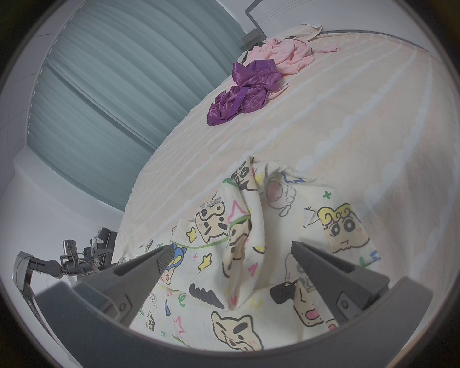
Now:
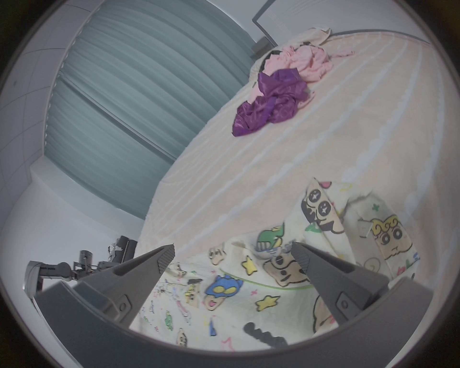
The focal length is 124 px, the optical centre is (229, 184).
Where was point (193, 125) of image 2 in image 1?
[177, 115]
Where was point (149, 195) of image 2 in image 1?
[130, 185]
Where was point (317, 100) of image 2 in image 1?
[289, 91]
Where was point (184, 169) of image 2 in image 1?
[162, 158]
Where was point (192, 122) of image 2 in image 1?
[176, 112]
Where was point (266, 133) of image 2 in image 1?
[236, 122]
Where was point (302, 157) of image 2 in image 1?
[262, 145]
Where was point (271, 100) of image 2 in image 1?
[243, 90]
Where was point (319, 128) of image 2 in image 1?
[283, 117]
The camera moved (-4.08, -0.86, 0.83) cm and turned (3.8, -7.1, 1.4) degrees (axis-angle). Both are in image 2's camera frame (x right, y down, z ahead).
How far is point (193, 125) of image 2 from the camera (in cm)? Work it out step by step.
Same point in image 1: (177, 115)
Lens distortion: too large to triangulate
Depth: about 135.9 cm
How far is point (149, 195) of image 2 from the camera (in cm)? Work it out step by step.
Same point in image 1: (130, 185)
Lens distortion: too large to triangulate
Depth: about 182.1 cm
